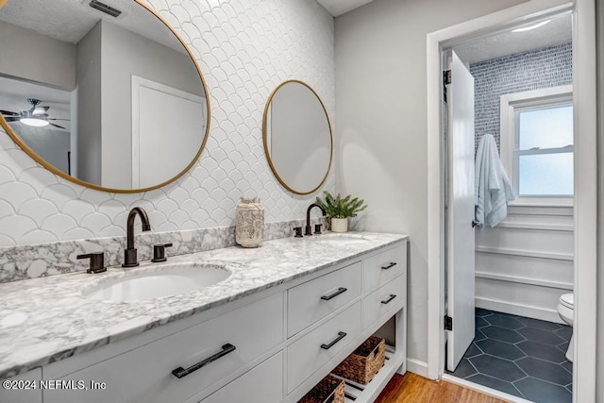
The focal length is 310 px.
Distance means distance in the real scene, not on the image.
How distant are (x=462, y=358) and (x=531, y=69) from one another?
274 cm

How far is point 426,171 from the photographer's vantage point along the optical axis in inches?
79.0

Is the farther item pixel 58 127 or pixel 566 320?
pixel 566 320

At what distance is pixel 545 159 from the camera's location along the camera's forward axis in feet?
10.2

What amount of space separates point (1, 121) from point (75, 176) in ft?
0.79

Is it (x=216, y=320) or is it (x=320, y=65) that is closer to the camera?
(x=216, y=320)

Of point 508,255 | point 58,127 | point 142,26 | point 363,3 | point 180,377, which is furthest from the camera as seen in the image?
point 508,255

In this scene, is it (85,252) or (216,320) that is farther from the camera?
(85,252)

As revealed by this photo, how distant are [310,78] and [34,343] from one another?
2.06 m

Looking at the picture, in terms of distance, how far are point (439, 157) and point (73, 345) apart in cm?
197

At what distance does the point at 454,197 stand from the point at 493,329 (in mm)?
1457

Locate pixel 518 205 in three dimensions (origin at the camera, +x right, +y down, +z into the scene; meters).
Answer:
(2.12, 0.04, 3.03)

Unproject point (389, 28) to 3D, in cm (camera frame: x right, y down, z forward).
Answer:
(61, -121, 217)

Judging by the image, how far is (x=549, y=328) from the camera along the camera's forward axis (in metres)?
2.69

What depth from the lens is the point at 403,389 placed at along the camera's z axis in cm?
187

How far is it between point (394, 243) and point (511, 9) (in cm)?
145

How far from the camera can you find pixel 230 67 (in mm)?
1605

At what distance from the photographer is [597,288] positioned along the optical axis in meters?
1.53

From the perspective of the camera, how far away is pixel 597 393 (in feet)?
5.04

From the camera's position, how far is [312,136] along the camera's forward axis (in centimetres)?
221

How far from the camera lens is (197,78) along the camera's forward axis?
144 centimetres

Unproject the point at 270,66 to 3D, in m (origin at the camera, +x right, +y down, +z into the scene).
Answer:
(-0.19, -0.81, 1.86)

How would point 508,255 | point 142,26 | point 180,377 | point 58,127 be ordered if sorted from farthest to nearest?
point 508,255 > point 142,26 > point 58,127 > point 180,377
